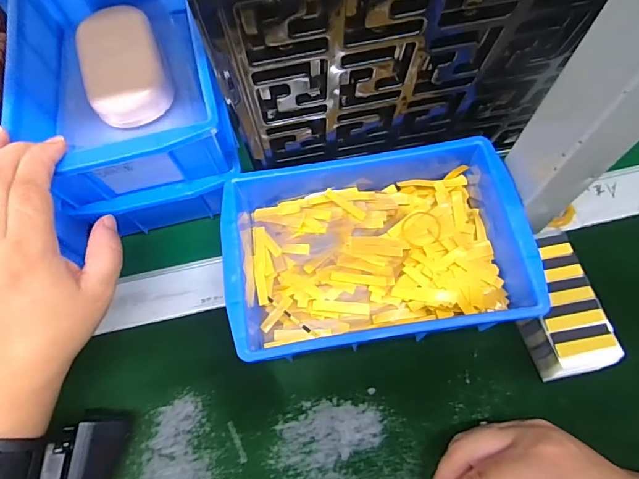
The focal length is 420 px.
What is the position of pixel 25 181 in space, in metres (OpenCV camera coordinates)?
(-0.158, -0.031, 0.224)

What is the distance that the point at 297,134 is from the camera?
0.27 metres

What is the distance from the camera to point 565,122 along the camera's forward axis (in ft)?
0.74

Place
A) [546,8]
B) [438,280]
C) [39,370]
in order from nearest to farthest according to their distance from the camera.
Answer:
[546,8]
[39,370]
[438,280]

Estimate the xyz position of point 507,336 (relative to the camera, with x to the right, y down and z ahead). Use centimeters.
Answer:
(14.0, 7.2, 31.0)

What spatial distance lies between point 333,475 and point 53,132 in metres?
0.31

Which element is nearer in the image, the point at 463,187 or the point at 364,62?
the point at 364,62

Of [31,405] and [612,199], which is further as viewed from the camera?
[612,199]

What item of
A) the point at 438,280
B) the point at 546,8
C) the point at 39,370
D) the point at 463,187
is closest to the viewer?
the point at 546,8

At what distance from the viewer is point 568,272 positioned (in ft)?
0.99

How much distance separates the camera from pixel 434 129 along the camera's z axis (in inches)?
12.03

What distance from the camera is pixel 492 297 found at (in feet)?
0.95

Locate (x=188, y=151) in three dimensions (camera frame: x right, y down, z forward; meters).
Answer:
(-0.090, -0.061, 0.286)

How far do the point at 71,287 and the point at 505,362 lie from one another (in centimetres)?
29.1

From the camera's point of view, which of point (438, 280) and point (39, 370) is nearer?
point (39, 370)

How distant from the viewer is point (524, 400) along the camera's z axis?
0.961ft

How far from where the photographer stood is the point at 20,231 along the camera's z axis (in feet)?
0.73

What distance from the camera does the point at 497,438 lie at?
24.2 centimetres

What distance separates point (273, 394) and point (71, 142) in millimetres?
238

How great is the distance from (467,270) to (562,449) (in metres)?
0.12

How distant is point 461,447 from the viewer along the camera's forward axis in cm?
25.1

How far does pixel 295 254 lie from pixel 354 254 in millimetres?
44

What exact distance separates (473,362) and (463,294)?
5.7 centimetres
